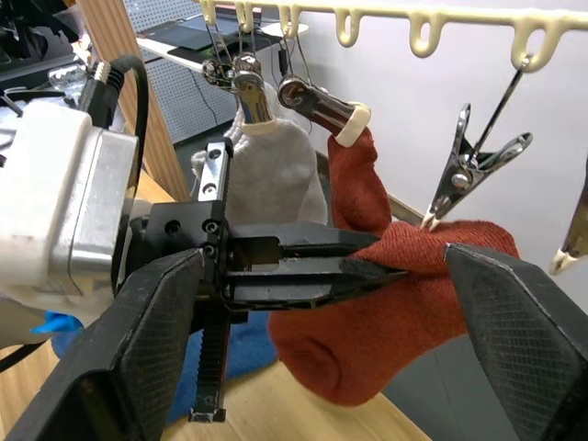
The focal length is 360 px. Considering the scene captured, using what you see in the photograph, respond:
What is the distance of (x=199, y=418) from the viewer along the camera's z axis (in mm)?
129

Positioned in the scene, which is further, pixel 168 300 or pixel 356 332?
pixel 356 332

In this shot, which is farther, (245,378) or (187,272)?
(245,378)

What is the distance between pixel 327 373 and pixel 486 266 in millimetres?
134

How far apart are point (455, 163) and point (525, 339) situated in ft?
0.240

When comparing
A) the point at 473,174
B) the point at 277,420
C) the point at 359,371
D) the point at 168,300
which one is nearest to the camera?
the point at 168,300

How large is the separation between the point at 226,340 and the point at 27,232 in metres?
0.084

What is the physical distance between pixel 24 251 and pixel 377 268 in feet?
0.338

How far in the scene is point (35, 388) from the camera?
29.2cm

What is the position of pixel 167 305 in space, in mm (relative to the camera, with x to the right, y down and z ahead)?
(-28, 19, 77)

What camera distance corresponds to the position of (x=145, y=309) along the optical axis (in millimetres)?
68

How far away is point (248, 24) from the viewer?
172mm

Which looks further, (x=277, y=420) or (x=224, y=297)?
(x=277, y=420)

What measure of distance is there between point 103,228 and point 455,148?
11.7cm

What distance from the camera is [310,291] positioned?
0.422ft

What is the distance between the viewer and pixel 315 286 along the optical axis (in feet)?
0.425

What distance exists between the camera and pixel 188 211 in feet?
0.426

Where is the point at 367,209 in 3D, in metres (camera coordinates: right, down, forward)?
(0.036, -0.006, 0.187)

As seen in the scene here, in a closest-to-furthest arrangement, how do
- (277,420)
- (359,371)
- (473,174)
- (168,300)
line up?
(168,300), (473,174), (359,371), (277,420)

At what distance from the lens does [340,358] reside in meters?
0.178

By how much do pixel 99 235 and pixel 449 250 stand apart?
0.307 ft

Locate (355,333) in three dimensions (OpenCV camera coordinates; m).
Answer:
(0.026, 0.051, 0.161)

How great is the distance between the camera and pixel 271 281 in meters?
0.133
